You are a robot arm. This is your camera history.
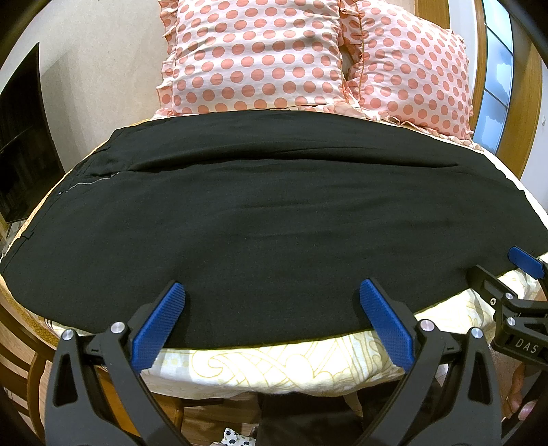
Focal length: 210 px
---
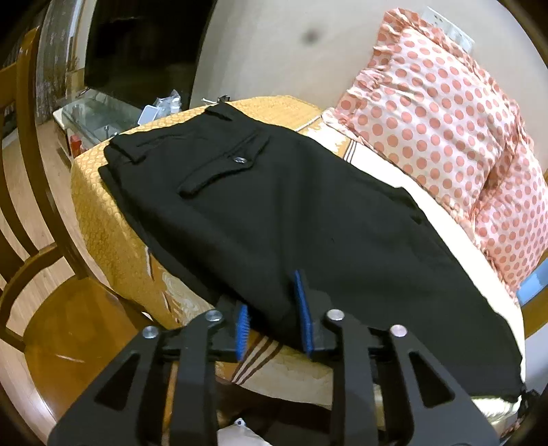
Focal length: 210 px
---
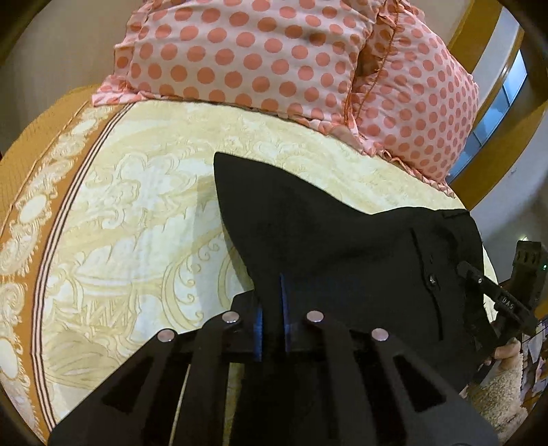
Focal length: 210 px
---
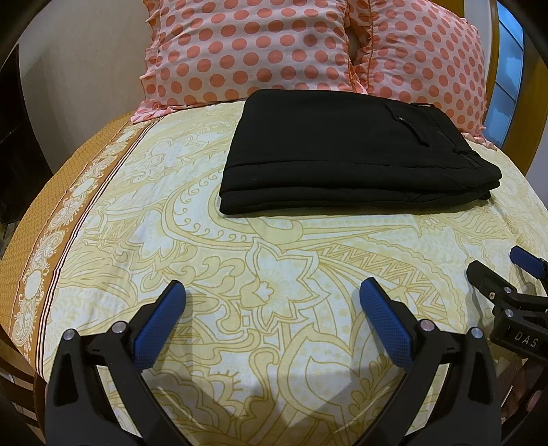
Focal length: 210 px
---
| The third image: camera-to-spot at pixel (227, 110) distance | 287 mm |
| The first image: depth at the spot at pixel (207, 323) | 96 mm |
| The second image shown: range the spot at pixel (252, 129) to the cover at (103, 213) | 180 mm |
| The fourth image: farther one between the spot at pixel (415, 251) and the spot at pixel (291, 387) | the spot at pixel (415, 251) |
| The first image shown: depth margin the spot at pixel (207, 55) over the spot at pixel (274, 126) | 56 mm |
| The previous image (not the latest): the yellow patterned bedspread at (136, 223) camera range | 142 mm |
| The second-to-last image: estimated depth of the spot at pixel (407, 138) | 367 mm |
